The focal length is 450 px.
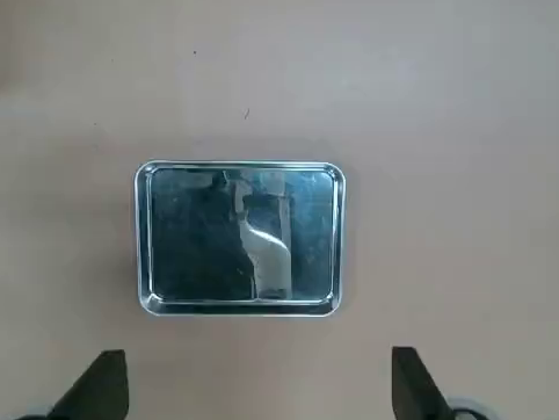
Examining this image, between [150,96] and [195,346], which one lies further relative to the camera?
[195,346]

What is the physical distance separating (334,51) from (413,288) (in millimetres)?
328

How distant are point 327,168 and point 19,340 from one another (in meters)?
0.48

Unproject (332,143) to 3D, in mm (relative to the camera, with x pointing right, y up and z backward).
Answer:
(68, 86, -572)

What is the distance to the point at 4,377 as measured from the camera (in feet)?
2.06

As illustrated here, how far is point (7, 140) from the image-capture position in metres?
0.57

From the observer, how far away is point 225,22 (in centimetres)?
54.4

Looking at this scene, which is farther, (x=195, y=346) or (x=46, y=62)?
(x=195, y=346)

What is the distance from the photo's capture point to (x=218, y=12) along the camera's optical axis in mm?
542

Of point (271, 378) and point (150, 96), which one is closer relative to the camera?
point (150, 96)

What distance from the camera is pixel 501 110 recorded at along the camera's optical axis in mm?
563

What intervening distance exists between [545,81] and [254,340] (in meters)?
0.51

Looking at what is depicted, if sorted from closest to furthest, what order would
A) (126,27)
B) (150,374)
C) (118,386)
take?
1. (118,386)
2. (126,27)
3. (150,374)

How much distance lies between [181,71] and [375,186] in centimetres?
28.6

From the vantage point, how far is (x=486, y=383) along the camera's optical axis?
63.3cm

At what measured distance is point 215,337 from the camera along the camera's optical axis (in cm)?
62.0

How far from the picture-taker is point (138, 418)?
641 millimetres

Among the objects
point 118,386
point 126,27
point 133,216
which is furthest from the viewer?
point 133,216

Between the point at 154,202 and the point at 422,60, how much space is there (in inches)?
15.12

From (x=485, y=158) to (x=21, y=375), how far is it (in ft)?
2.27

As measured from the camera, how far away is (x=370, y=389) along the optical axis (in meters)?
0.64

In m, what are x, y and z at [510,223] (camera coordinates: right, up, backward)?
(0.308, -0.018, -0.591)

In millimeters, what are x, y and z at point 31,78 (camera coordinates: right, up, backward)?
(-309, 164, -556)
